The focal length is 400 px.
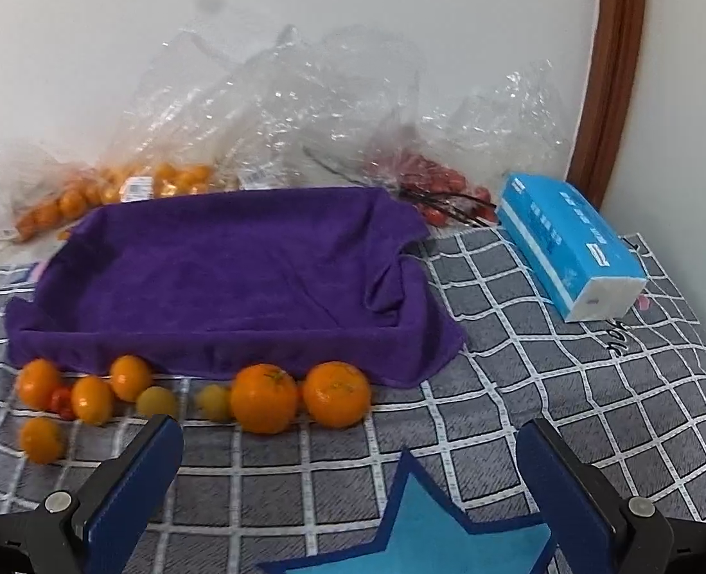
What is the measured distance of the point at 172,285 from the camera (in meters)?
0.333

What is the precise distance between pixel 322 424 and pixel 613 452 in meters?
0.200

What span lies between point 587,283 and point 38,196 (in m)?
0.586

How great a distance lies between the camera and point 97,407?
8.54 inches

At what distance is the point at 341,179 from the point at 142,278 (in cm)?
23.3

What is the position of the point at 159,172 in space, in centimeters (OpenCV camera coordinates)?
(-23.6, -14.3, 43.1)

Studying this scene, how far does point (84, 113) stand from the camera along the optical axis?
0.444m

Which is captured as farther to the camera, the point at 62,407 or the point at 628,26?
the point at 628,26

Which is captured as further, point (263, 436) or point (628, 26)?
point (628, 26)

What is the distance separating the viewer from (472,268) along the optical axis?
359 mm

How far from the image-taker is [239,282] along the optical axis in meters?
0.338

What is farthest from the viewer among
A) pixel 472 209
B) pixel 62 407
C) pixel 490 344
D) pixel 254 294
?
pixel 472 209

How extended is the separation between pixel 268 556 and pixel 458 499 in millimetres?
112

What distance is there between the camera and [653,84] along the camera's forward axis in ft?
1.252

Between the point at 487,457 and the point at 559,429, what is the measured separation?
0.189 feet

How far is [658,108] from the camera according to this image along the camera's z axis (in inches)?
15.07

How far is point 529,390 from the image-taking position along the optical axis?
0.814 feet

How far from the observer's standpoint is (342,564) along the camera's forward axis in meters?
0.169

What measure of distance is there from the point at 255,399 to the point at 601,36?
644 millimetres

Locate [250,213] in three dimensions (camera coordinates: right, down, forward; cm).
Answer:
(-10.7, -7.7, 40.2)

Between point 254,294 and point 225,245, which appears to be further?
point 225,245

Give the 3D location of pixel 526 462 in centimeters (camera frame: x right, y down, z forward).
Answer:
(4.9, 4.9, 9.6)

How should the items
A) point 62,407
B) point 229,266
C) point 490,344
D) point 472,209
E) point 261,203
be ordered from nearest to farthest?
point 62,407 < point 490,344 < point 229,266 < point 261,203 < point 472,209
